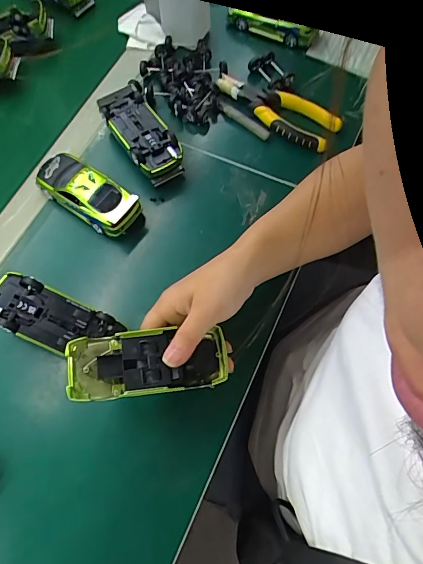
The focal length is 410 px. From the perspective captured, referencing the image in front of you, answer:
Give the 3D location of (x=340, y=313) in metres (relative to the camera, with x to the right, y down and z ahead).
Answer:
(0.154, 0.037, 0.488)

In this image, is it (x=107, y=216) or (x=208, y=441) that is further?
(x=107, y=216)

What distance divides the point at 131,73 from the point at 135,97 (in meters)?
0.08

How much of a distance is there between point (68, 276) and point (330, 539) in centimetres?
33.9

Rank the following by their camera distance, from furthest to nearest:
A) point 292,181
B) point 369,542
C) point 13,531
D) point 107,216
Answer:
point 292,181 → point 107,216 → point 13,531 → point 369,542

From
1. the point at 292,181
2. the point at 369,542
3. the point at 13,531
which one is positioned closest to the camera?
the point at 369,542

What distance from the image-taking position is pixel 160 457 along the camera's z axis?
372 millimetres

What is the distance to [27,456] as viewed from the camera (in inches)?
14.63

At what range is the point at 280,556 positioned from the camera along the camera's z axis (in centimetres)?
36.4

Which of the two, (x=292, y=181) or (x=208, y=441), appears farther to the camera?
(x=292, y=181)

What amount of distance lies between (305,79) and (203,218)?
0.778 ft

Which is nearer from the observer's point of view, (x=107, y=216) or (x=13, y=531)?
(x=13, y=531)

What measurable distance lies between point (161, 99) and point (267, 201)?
195 mm

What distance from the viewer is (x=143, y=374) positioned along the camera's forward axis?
0.34m

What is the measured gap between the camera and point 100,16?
0.56 m

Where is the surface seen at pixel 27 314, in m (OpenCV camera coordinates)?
(-0.171, 0.031, 0.380)

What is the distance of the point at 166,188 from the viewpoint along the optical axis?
1.571ft

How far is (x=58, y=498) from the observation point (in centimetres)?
36.3

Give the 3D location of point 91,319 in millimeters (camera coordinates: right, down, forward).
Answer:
(-116, 37, 396)

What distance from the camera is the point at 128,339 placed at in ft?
1.13

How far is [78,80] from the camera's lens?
62.2 cm

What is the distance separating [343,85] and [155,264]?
0.33 meters

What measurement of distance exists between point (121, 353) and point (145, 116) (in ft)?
0.93
